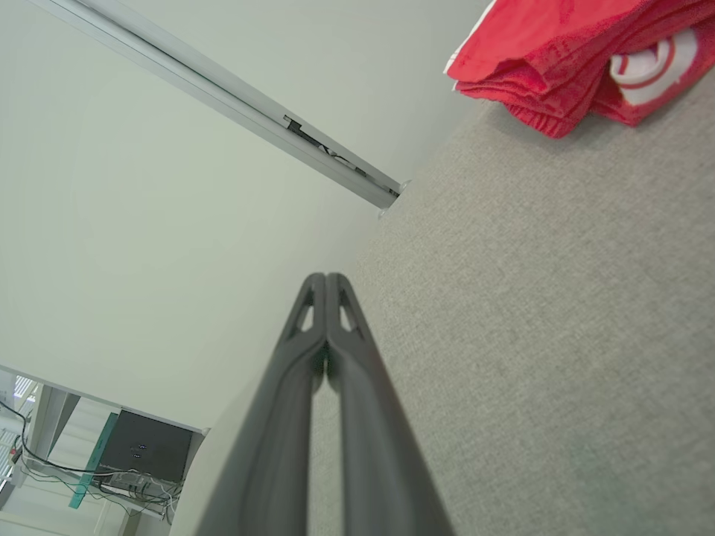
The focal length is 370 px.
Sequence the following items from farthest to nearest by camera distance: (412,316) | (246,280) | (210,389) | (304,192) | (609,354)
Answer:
(210,389) > (246,280) > (304,192) > (412,316) > (609,354)

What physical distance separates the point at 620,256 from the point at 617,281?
13mm

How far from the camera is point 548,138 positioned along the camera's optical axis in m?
0.254

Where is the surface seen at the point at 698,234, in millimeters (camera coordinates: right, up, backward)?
(142, 14, -157)

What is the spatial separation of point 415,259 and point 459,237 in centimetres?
5.0

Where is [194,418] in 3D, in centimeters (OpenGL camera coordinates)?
(-53.6, -49.4, -115.9)

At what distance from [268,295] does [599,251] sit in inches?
30.13

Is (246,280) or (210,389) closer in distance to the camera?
(246,280)

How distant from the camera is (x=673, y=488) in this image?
5.14 inches

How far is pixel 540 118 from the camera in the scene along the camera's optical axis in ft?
0.729

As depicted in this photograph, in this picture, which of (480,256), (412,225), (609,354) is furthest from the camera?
(412,225)

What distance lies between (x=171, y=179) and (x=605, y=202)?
702mm

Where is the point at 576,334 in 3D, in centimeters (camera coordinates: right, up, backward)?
(10.4, -3.2, -18.1)

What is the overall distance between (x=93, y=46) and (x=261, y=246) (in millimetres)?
448

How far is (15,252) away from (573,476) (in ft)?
3.451

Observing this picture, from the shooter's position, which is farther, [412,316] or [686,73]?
[412,316]

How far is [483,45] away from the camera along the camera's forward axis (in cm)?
26.8

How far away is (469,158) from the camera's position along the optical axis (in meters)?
0.331

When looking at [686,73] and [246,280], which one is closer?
[686,73]

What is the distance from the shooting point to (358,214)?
75.7 cm

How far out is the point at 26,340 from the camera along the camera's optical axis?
91.5 centimetres

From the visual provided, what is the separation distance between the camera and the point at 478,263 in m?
0.253

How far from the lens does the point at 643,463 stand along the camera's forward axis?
0.141m
